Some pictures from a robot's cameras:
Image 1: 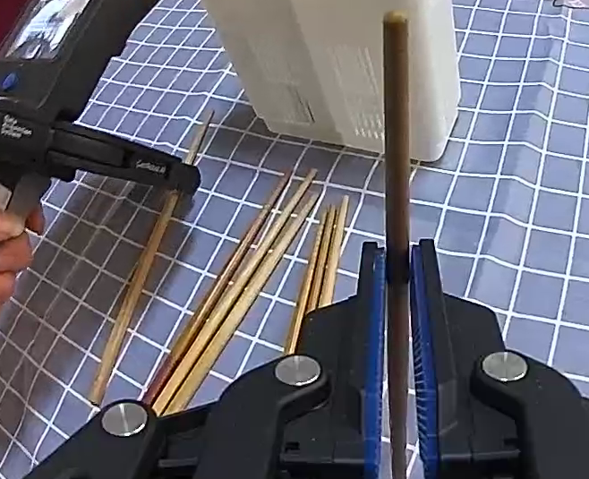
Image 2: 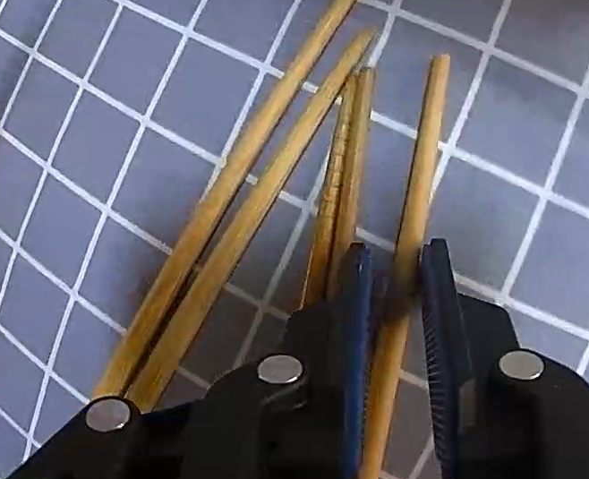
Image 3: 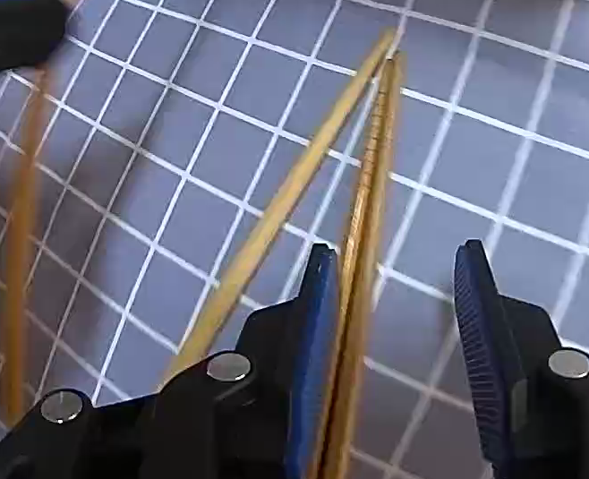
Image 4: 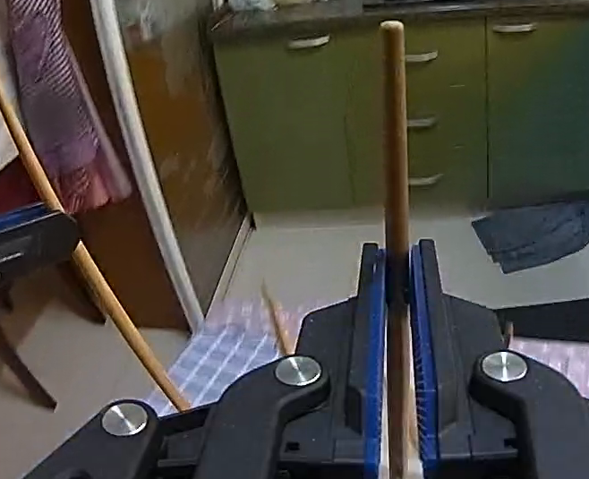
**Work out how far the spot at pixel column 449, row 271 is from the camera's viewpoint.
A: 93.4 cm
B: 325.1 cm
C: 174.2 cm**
C: 174.2 cm

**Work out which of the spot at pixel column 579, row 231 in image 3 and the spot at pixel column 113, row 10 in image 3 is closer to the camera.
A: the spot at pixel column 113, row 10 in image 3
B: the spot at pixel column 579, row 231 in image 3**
B: the spot at pixel column 579, row 231 in image 3

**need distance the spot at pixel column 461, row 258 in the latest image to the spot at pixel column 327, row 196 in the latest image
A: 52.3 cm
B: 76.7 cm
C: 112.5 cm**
A: 52.3 cm

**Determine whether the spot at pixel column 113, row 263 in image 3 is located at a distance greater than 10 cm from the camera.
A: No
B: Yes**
B: Yes

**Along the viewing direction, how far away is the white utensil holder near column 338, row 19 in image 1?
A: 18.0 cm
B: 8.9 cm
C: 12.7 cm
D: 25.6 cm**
D: 25.6 cm

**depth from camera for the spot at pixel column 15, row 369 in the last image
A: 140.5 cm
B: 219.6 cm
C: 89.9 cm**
A: 140.5 cm

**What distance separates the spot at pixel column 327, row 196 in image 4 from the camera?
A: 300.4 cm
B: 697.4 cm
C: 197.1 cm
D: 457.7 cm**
C: 197.1 cm

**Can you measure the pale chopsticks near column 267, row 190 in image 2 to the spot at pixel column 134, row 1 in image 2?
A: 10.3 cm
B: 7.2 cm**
B: 7.2 cm

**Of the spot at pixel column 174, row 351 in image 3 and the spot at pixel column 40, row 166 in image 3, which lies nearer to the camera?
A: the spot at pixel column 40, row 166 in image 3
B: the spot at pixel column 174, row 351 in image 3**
B: the spot at pixel column 174, row 351 in image 3

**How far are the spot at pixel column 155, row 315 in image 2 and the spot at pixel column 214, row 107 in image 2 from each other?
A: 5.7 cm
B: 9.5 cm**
A: 5.7 cm

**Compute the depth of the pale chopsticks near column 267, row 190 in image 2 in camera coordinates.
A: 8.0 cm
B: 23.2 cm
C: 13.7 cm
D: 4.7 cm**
C: 13.7 cm

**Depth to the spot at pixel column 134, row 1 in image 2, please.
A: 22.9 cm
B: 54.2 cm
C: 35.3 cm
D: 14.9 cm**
D: 14.9 cm

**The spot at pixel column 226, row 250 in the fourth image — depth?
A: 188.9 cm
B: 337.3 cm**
A: 188.9 cm

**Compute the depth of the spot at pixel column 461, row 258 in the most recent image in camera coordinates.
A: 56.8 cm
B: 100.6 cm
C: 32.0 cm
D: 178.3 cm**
D: 178.3 cm

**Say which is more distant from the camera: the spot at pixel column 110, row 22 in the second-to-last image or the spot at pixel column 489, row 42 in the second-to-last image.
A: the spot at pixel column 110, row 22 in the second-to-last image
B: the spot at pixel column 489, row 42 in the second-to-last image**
A: the spot at pixel column 110, row 22 in the second-to-last image

